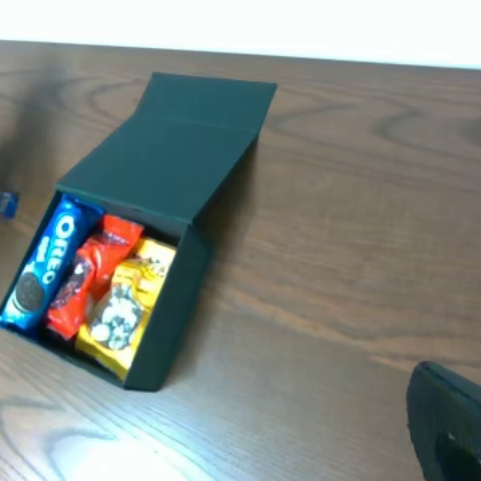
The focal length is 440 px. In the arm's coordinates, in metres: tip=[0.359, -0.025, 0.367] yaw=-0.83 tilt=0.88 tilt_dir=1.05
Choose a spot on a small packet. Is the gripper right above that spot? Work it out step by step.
Small packet: pixel (110, 245)
Where the gripper would land: (326, 415)
Error right in the picture ~ -0.224 m
Error up in the picture ~ 0.189 m
Picture right, in the arm's axes = (cos(yaw), sin(yaw)) = (cos(-0.83), sin(-0.83)) = (0.675, -0.738)
Picture up, in the arm's axes = (-sin(yaw), cos(yaw)) = (0.738, 0.675)
Move = error right * picture right + error up * picture up = -0.224 * (0.675, -0.738) + 0.189 * (0.738, 0.675) = (-0.012, 0.293) m
Goal = tip + move = (0.359, -0.025) + (-0.012, 0.293) = (0.347, 0.268) m
Distance to move = sqrt((-0.012)**2 + 0.293**2) = 0.293 m
Lined up (within 0.02 m)? 0.293 >= 0.02, so no
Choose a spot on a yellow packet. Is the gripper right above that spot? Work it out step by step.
Yellow packet: pixel (110, 334)
Where the gripper would land: (326, 415)
Error right in the picture ~ -0.217 m
Error up in the picture ~ 0.083 m
Picture right, in the arm's axes = (cos(yaw), sin(yaw)) = (cos(-0.83), sin(-0.83)) = (0.675, -0.738)
Picture up, in the arm's axes = (-sin(yaw), cos(yaw)) = (0.738, 0.675)
Move = error right * picture right + error up * picture up = -0.217 * (0.675, -0.738) + 0.083 * (0.738, 0.675) = (-0.085, 0.216) m
Goal = tip + move = (0.359, -0.025) + (-0.085, 0.216) = (0.274, 0.191) m
Distance to move = sqrt((-0.085)**2 + 0.216**2) = 0.232 m
Lined up (within 0.02 m)? 0.232 >= 0.02, so no
